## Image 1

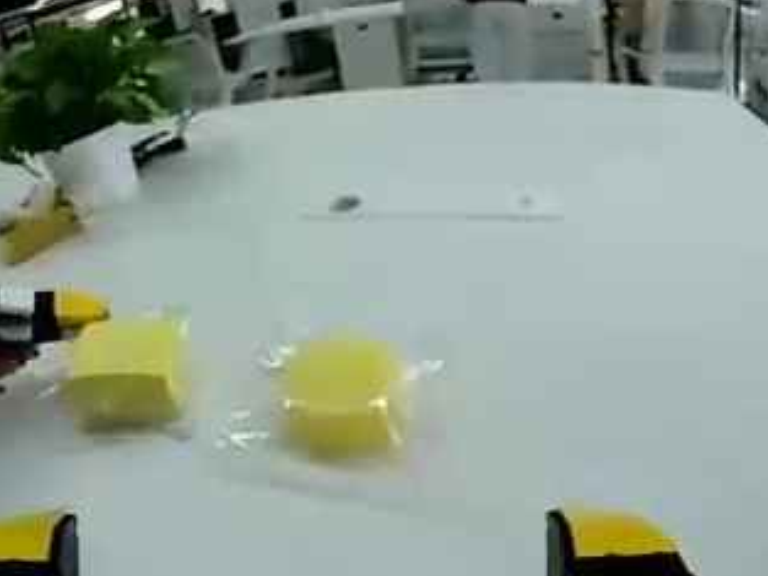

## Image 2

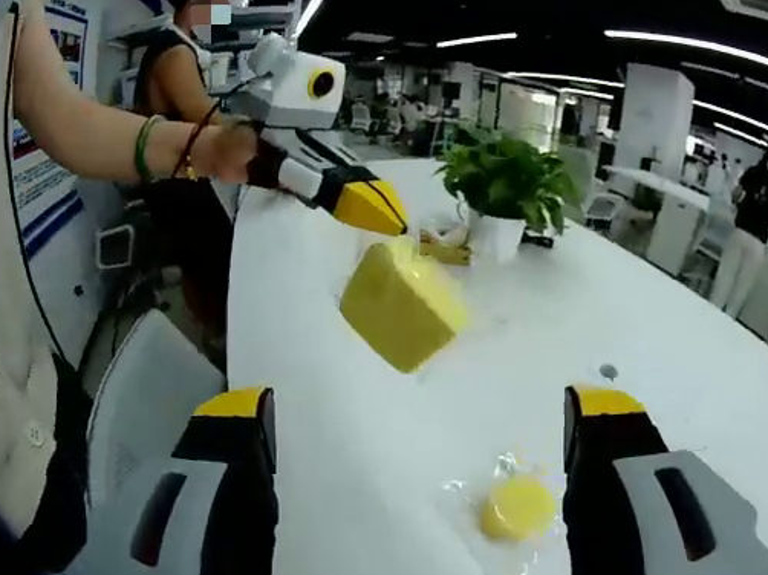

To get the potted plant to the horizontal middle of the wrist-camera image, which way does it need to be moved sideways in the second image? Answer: Left.
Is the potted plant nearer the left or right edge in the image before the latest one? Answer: Left.
